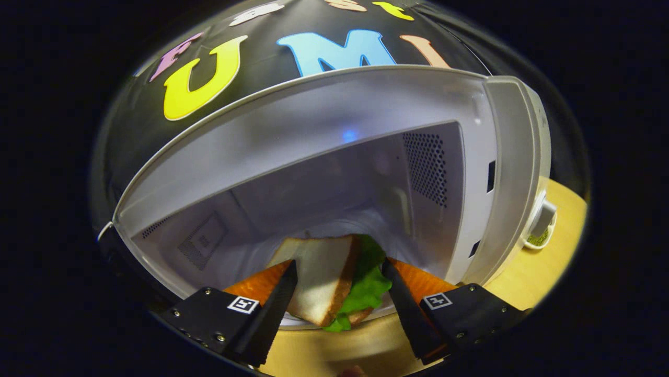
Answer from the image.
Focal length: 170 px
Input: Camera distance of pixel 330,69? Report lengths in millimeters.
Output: It's 323 millimeters away.
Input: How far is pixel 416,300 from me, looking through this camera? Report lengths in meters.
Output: It's about 0.069 meters away.
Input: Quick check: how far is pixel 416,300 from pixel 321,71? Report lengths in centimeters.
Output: 49.4 centimeters or so.
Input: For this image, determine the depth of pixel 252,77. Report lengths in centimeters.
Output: Approximately 29.1 centimeters.
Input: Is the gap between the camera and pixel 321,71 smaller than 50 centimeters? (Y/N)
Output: Y.
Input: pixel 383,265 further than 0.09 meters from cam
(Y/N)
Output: Y.
